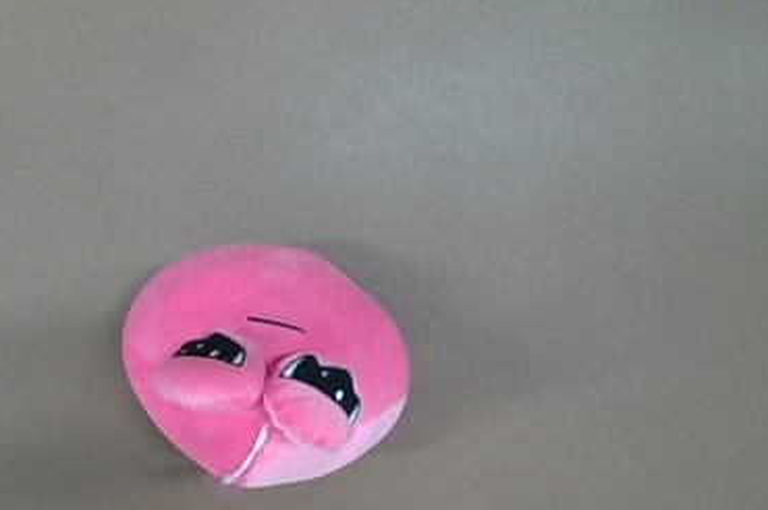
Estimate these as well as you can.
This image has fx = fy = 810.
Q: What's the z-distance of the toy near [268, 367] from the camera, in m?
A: 0.452 m
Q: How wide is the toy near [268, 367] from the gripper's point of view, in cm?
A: 16.9 cm
